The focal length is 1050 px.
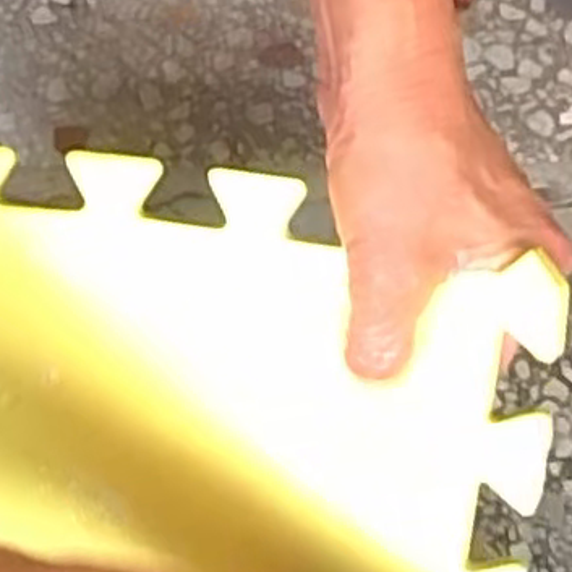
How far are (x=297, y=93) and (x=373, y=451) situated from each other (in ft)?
0.639

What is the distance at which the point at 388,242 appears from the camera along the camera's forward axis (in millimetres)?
315

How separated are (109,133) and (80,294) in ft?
0.412

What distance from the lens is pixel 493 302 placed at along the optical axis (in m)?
0.329

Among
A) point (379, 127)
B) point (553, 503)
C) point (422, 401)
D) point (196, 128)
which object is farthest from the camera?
point (553, 503)

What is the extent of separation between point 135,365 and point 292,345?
63mm

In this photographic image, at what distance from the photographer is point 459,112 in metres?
0.314

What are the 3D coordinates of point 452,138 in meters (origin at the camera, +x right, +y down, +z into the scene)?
(0.049, -0.043, 0.312)

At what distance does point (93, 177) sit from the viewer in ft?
1.185

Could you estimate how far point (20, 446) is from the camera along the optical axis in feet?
1.260

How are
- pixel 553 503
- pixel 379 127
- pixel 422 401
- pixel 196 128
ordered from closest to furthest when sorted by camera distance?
pixel 379 127 → pixel 422 401 → pixel 196 128 → pixel 553 503

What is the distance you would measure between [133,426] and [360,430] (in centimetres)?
8.5

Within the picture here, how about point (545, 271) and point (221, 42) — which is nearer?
point (545, 271)

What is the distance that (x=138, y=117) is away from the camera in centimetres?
47.7

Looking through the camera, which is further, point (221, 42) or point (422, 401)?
point (221, 42)

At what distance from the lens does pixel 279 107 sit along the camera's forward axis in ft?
1.578

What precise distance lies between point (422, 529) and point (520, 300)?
8.7 centimetres

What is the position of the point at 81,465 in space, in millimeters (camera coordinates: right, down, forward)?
(-76, 67, 384)

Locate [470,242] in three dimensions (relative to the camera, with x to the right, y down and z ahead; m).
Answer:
(0.056, -0.013, 0.322)

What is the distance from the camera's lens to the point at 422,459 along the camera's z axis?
0.351 m

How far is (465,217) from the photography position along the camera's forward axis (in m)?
0.319

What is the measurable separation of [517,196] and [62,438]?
18.4cm
